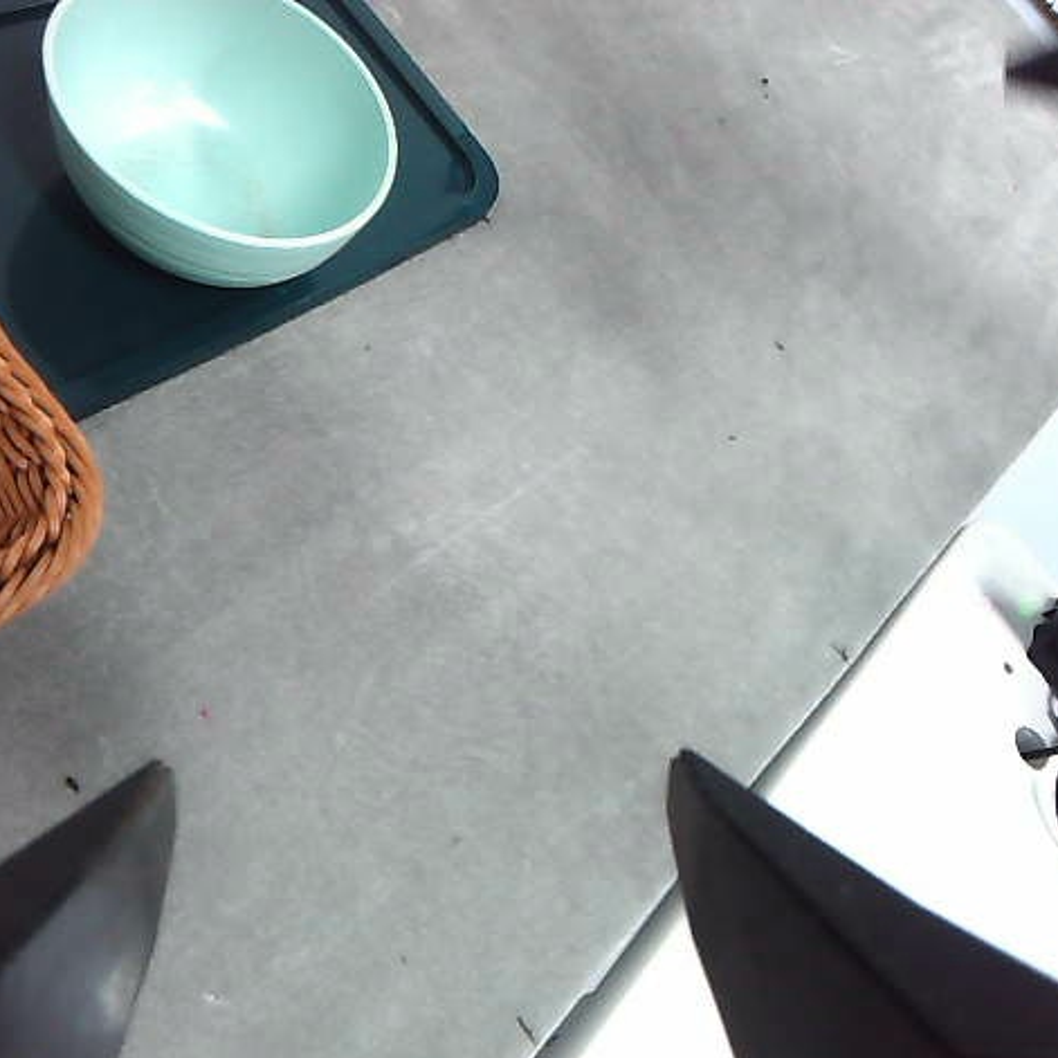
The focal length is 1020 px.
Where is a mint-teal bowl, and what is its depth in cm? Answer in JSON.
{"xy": [225, 140], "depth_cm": 40.3}
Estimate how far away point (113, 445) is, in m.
0.342
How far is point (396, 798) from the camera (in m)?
0.334
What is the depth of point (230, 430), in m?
0.363
